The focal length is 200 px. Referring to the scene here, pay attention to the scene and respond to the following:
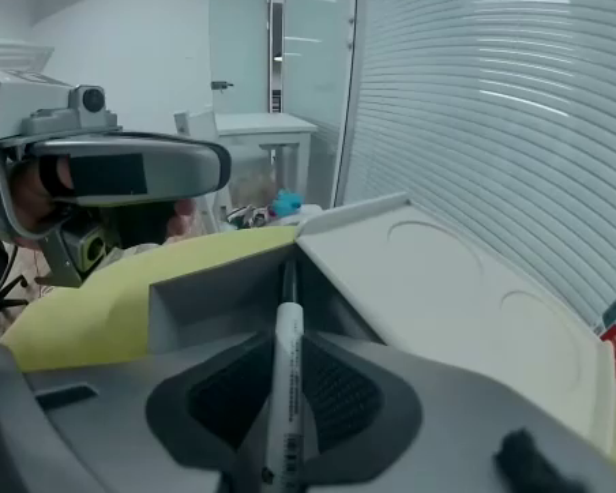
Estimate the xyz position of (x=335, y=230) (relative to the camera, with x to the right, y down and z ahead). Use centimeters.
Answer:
(2.2, -1.2, 16.3)

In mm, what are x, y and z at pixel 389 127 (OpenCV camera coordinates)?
(248, -349, 542)

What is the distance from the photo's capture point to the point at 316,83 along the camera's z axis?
0.849 metres

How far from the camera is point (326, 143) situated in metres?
0.904

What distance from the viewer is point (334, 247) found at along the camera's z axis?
0.489ft

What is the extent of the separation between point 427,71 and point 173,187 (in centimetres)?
58.6

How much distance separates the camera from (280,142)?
0.818 m

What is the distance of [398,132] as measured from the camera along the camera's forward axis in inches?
20.30

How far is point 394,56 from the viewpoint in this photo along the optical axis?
1.389 ft

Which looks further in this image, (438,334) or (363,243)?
(363,243)

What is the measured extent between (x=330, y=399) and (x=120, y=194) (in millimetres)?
137

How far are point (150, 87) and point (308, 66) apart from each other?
1.438m

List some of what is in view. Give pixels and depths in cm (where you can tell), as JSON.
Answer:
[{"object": "open dark grey box", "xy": [205, 290]}, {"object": "black cap", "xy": [290, 285], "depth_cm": 12.8}]

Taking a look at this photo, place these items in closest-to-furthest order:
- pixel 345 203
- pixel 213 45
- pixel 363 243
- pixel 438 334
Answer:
pixel 438 334
pixel 363 243
pixel 345 203
pixel 213 45

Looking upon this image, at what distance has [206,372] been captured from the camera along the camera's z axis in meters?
0.061

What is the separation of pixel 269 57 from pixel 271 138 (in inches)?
66.34

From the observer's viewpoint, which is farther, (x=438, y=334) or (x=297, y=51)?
(x=297, y=51)

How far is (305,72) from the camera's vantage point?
93.1 centimetres
